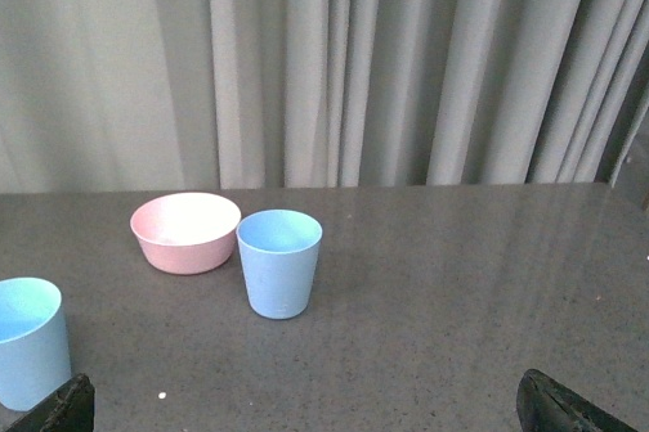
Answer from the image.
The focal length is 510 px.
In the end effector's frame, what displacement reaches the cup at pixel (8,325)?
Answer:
left by 20.9 cm, then down by 17.0 cm, then forward by 25.1 cm
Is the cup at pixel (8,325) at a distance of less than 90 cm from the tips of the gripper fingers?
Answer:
yep
